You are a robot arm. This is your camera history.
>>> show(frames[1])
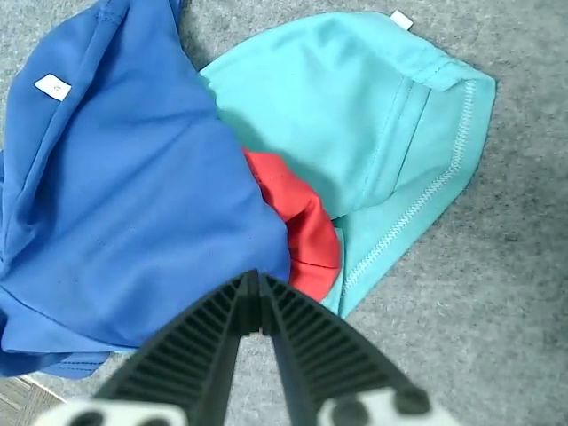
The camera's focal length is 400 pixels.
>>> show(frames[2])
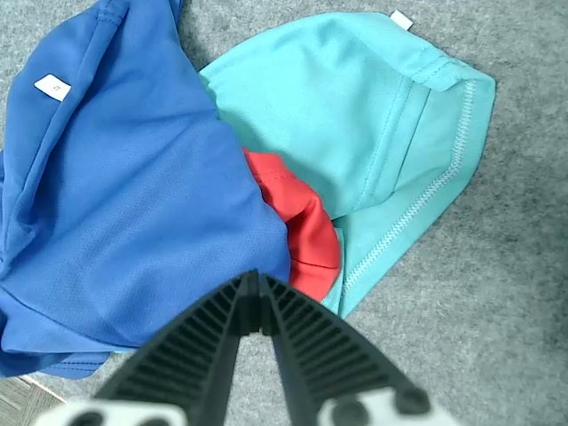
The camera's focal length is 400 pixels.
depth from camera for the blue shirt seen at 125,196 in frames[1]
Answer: The depth is 19.8 centimetres.
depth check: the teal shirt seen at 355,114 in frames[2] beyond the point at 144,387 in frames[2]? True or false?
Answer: True
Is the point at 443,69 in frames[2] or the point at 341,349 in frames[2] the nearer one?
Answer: the point at 341,349 in frames[2]
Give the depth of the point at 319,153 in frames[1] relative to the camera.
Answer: Estimated at 22.1 centimetres.
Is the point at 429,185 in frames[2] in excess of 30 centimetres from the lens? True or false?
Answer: False
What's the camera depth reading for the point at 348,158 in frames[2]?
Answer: Depth: 22.2 centimetres.
